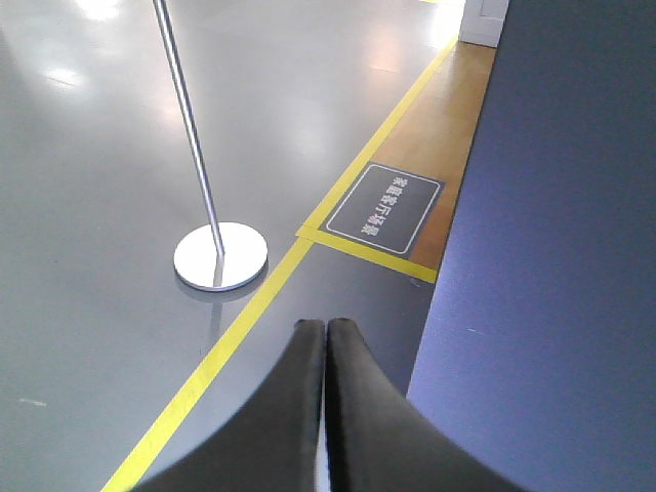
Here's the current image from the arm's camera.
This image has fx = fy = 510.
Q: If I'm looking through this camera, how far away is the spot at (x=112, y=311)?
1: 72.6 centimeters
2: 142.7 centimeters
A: 2
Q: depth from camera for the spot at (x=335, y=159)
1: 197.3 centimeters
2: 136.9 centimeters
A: 1
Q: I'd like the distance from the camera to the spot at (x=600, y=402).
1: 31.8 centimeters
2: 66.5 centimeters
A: 2
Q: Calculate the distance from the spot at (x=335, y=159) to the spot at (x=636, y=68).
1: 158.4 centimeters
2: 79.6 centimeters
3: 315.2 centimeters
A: 1
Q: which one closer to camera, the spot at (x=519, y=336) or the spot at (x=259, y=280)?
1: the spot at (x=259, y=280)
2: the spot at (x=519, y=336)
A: 2
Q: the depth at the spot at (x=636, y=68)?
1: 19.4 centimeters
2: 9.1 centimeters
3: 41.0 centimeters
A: 3
